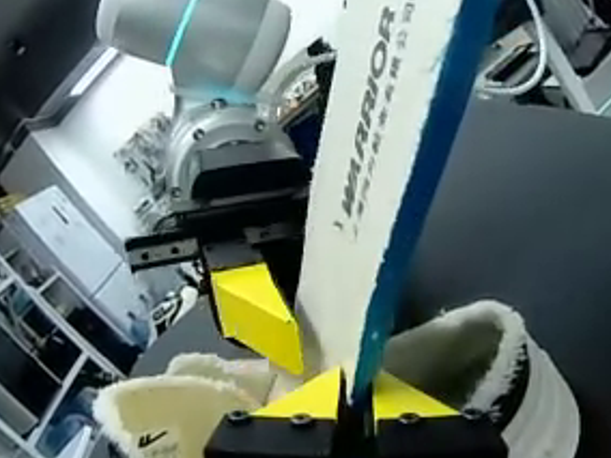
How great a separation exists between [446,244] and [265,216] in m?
0.144

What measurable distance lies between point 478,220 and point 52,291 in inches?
159.13

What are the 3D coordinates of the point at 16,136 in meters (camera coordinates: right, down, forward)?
(-3.071, -0.913, 4.010)

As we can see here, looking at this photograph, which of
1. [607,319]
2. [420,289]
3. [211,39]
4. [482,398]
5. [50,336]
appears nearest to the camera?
[482,398]

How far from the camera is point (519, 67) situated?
185.3cm

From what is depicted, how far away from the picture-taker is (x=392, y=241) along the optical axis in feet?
0.280

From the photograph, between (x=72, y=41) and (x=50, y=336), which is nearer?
(x=50, y=336)

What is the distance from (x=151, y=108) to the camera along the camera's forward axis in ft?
14.929

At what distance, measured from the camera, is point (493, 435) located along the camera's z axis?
75mm

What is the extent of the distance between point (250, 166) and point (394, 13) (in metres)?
0.160

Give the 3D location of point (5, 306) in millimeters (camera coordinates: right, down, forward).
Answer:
(-2452, 644, 3072)

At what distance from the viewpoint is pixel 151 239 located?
210 mm

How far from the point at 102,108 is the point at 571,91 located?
15.049 ft

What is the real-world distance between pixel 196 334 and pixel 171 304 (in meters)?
0.890

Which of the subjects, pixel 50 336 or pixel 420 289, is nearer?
pixel 420 289

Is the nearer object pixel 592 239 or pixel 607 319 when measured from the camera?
pixel 607 319

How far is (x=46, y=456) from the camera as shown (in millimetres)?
2345

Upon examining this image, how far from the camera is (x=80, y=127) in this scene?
178.78 inches

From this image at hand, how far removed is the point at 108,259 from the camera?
14.170ft

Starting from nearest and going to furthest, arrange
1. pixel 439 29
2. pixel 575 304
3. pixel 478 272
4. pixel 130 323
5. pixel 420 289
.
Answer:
pixel 439 29 < pixel 575 304 < pixel 478 272 < pixel 420 289 < pixel 130 323

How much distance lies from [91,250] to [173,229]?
4441mm

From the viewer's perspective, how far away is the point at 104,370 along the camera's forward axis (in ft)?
10.810

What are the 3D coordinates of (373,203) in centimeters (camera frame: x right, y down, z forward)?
(1.4, -0.5, 9.1)
